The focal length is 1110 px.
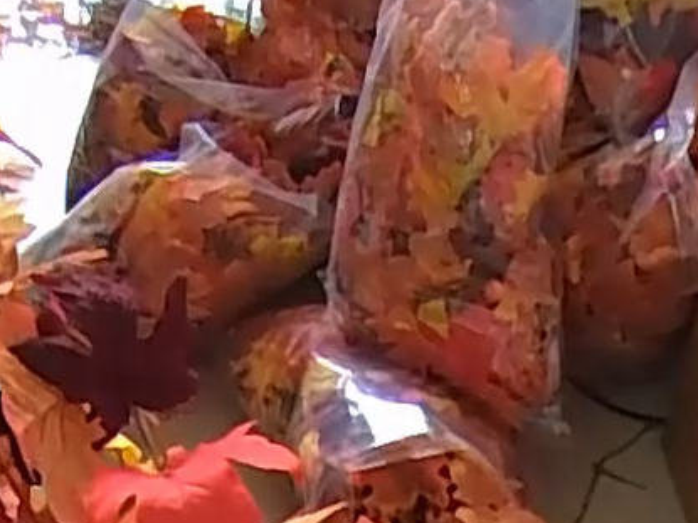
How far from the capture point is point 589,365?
1445mm

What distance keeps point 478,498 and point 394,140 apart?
0.373 metres

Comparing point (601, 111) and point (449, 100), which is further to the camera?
point (601, 111)

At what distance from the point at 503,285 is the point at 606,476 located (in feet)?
1.125

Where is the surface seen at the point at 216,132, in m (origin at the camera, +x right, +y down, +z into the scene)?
(-0.175, -0.171, 1.458)

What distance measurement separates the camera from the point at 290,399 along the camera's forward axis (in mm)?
1250

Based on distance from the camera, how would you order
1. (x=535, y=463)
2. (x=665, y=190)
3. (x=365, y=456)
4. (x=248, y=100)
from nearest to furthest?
(x=365, y=456)
(x=665, y=190)
(x=535, y=463)
(x=248, y=100)

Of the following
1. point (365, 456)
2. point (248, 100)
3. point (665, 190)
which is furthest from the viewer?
point (248, 100)

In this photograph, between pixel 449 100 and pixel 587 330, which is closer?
pixel 449 100

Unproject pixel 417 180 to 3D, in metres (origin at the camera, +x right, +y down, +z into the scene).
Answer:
(0.069, -0.081, 1.126)

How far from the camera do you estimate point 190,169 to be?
1317 millimetres

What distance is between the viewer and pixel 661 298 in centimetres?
118.4

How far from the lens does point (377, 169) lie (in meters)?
1.183

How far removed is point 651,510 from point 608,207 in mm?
380

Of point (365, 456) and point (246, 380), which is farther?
point (246, 380)

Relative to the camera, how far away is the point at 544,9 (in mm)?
1197

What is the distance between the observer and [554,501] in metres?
1.305

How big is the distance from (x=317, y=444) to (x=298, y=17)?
71.4cm

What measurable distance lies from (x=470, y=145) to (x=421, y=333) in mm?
198

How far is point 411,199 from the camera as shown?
1.135 m

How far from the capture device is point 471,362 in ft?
3.779

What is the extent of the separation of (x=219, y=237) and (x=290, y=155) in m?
0.220

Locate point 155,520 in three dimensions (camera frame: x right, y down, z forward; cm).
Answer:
(-7.4, 10.0, 42.7)
